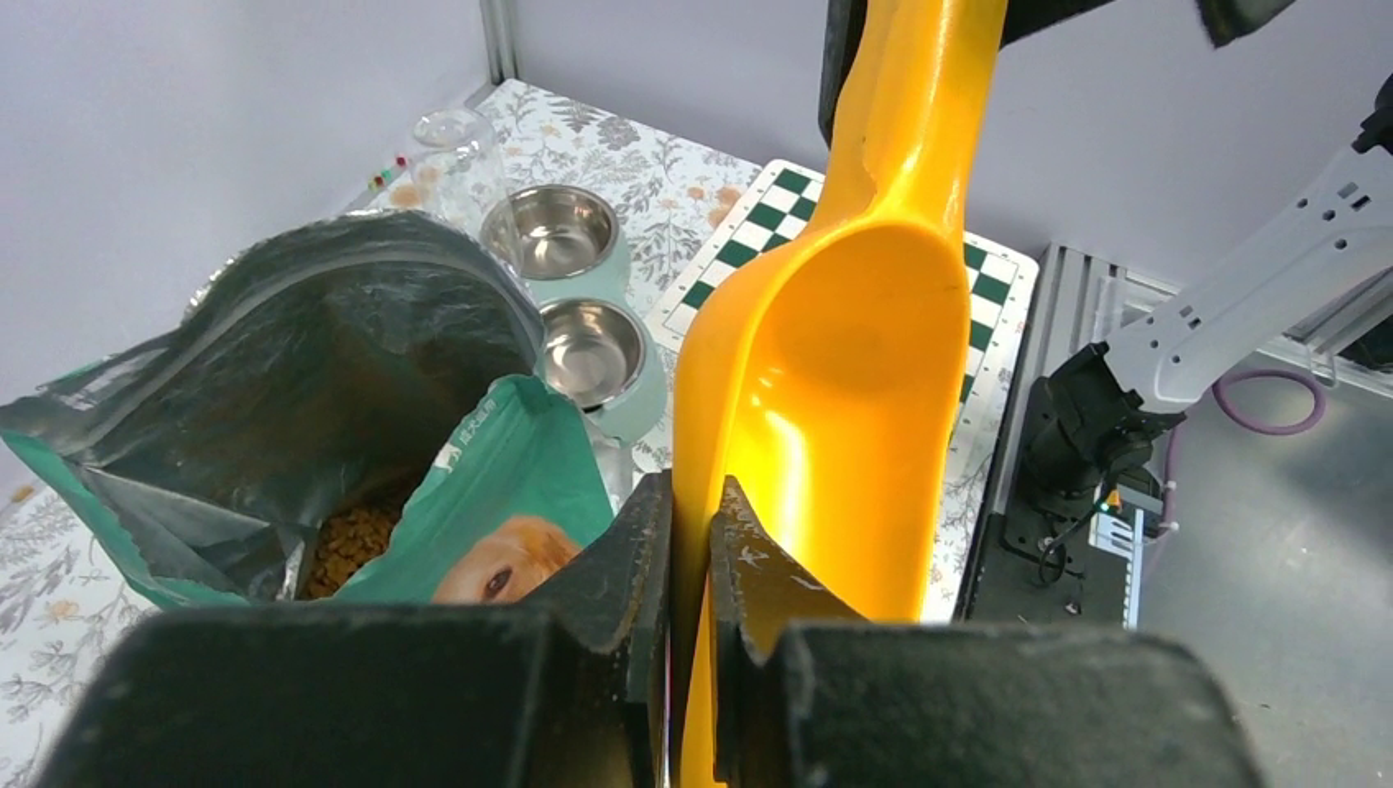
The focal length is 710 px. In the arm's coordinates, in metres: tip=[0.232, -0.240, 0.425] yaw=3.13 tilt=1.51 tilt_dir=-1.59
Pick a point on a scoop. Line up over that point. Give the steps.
Scoop: pixel (825, 345)
Spot straight below the gripper: (689, 490)
Error right in the picture ≈ 0.029 m
Error up in the picture ≈ 0.029 m
Picture right, in the arm's axes = (cos(yaw), sin(yaw)) = (cos(3.13), sin(3.13)) = (-1.000, 0.012)
Picture up, in the arm's axes = (-sin(yaw), cos(yaw)) = (-0.012, -1.000)
Move = error right · picture right + error up · picture up = 0.029 · (-1.000, 0.012) + 0.029 · (-0.012, -1.000) = (-0.029, -0.029) m
Target = tip + move = (0.232, -0.240) + (-0.029, -0.029) = (0.203, -0.269) m
Distance to move = √((-0.029)² + (-0.029)²) = 0.041 m
Lined up before the move (within 0.02 m)? 0.041 ≥ 0.02, so no
